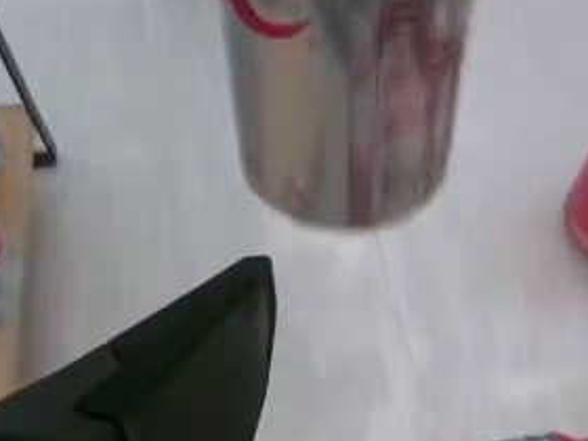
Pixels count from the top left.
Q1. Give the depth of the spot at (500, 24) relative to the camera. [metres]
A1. 0.479 metres

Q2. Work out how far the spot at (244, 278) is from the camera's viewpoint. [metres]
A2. 0.097 metres

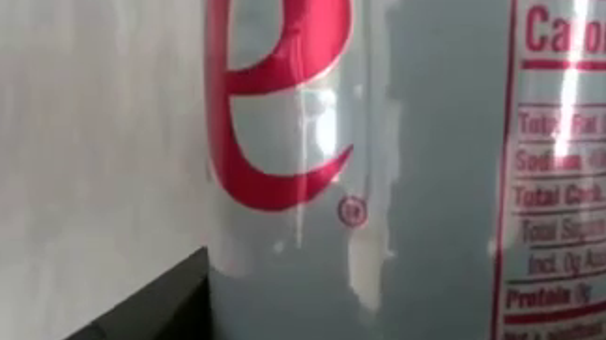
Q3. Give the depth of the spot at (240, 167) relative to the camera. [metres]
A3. 0.071 metres

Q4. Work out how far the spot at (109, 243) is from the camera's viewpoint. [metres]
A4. 0.138 metres

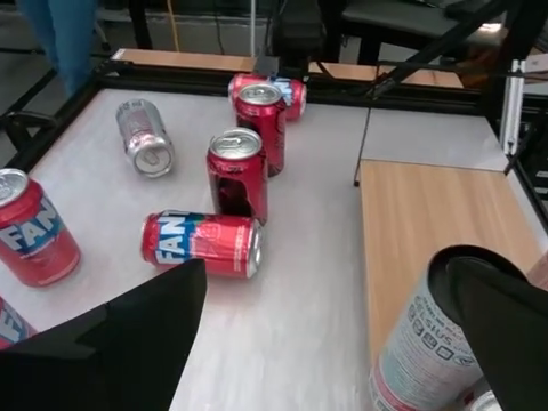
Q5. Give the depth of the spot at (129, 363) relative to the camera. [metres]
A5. 0.067 metres

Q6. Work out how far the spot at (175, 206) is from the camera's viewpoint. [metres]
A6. 0.497 metres

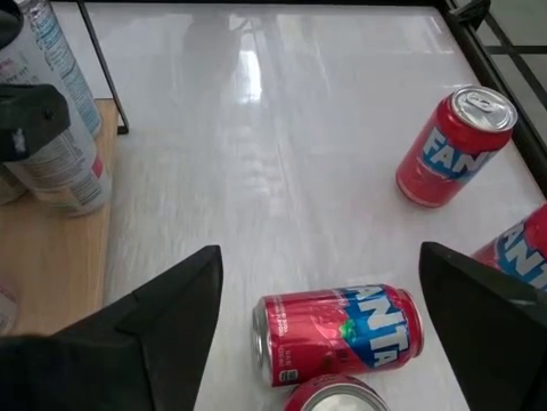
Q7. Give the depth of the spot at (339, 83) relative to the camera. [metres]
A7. 0.475 metres

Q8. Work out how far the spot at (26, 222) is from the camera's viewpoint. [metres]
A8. 0.300 metres

